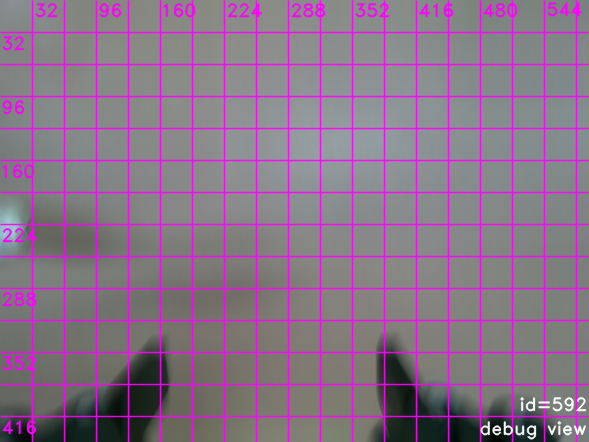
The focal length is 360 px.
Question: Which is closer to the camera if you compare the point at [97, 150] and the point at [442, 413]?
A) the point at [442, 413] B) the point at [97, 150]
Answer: A

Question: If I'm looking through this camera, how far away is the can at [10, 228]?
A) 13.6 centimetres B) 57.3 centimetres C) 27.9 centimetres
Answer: B

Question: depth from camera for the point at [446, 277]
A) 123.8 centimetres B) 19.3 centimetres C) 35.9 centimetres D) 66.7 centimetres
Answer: D

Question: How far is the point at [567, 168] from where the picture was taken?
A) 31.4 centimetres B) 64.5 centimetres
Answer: B

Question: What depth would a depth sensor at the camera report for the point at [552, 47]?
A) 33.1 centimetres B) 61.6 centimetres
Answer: B

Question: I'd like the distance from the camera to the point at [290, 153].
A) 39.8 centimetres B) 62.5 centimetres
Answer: B

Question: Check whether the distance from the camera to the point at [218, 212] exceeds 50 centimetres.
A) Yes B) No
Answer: A

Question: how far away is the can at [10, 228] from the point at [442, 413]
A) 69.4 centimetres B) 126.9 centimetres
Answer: A

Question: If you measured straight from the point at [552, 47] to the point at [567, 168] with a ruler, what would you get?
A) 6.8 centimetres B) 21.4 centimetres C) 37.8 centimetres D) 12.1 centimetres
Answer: B

